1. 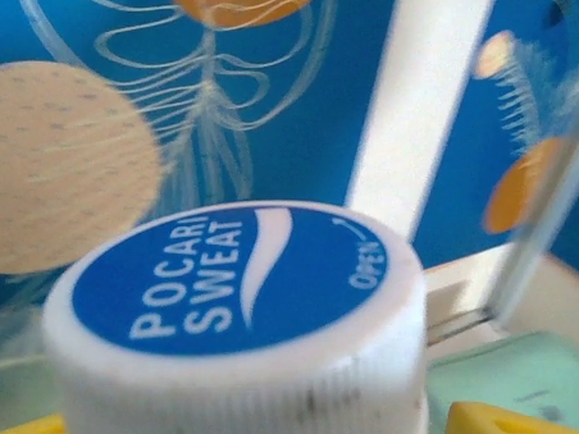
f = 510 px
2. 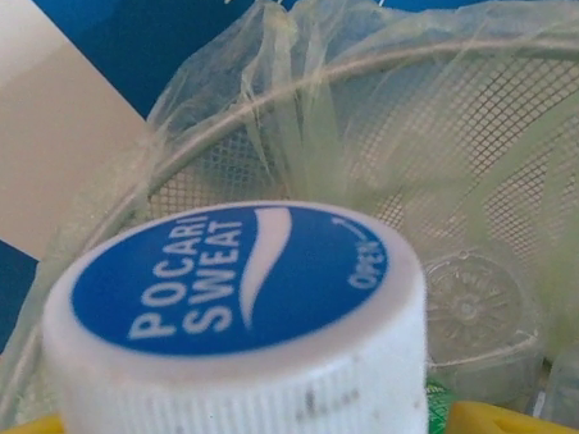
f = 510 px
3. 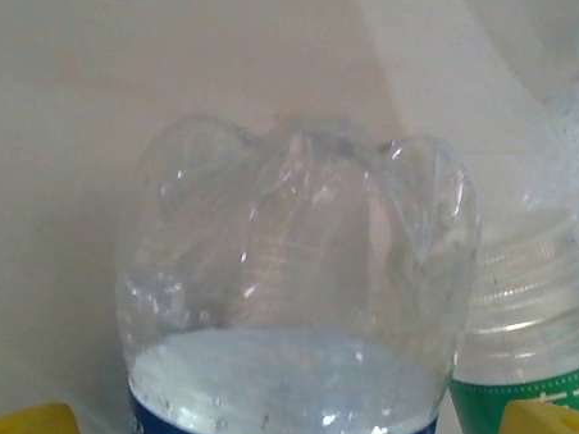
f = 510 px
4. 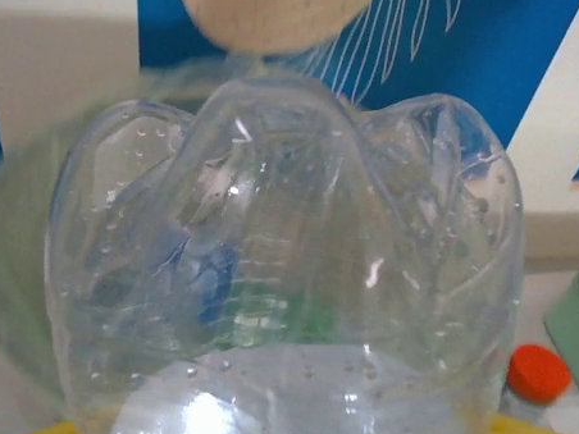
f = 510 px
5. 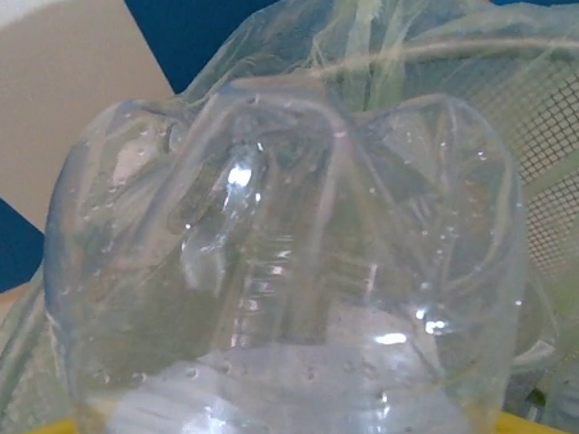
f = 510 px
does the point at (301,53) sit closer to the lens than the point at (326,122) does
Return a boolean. false
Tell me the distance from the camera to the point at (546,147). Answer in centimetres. Roughly 18 cm from the viewpoint.
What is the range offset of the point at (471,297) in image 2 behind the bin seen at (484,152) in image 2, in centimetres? 3 cm behind.
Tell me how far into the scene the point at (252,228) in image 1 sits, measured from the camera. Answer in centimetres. Depth: 8 cm.
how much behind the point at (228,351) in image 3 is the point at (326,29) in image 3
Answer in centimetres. The gap is 6 cm.
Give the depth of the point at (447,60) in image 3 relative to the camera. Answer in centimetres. That's 15 cm.
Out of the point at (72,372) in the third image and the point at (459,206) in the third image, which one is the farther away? The point at (459,206) in the third image is the farther one.
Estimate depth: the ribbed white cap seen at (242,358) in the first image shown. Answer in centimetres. About 5 cm from the camera.
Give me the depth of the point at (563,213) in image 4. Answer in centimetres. It's roughly 70 cm from the lens.
